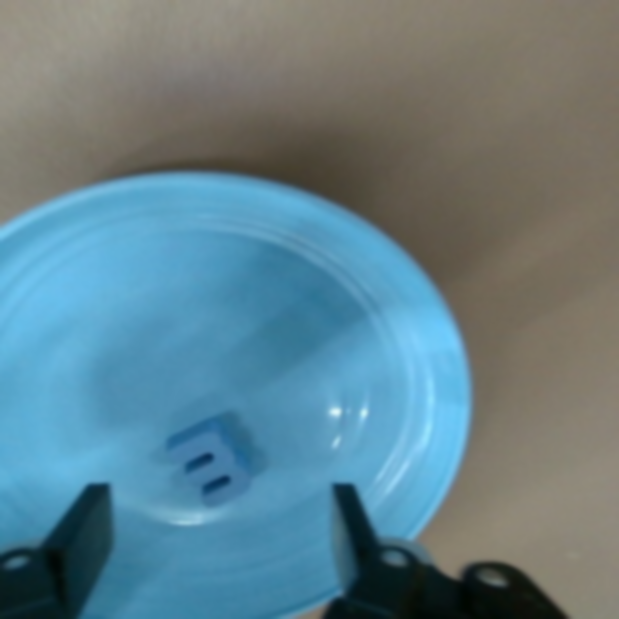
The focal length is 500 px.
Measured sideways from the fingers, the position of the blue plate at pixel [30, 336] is 6.6 cm left.
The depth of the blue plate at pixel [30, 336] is 17.0 cm.
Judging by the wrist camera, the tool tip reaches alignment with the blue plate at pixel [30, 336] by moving up.
